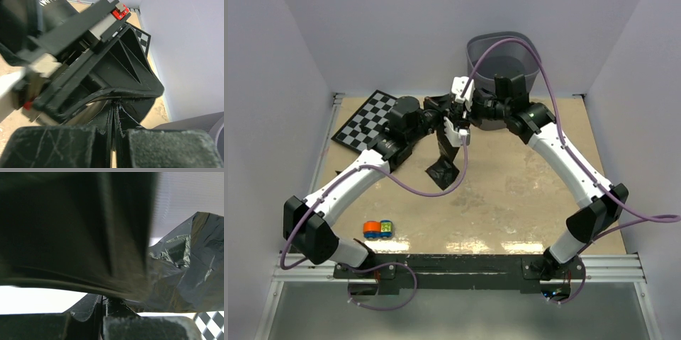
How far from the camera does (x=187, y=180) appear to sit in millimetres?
326

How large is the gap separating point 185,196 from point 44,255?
1.167 feet

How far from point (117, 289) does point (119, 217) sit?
0.038 m

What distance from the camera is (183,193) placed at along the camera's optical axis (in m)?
0.325

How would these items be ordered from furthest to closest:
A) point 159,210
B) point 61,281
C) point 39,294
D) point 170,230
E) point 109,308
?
point 39,294 > point 170,230 > point 159,210 > point 109,308 > point 61,281

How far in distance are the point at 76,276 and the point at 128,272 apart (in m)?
0.030

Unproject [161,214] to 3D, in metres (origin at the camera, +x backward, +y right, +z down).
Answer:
(-0.330, 0.107, -0.090)

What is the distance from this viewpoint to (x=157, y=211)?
323mm

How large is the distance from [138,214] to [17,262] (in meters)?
0.048

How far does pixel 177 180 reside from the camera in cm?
31.9

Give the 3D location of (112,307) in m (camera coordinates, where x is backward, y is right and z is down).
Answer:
(-0.081, 0.000, 0.027)

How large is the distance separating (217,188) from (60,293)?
0.530 m

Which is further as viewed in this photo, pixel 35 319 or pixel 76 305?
pixel 76 305

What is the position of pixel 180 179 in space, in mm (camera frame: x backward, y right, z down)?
(-321, 144, -161)

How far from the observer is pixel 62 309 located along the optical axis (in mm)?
525

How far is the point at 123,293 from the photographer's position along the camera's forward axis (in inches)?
3.32

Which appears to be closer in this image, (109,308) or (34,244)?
(34,244)

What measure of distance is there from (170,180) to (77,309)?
0.328m

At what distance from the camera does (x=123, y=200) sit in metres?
0.057

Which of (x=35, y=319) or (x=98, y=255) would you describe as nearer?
(x=35, y=319)

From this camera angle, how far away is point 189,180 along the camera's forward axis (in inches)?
12.88

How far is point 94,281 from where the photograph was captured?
0.227ft

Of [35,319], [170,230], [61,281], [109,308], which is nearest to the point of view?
[35,319]
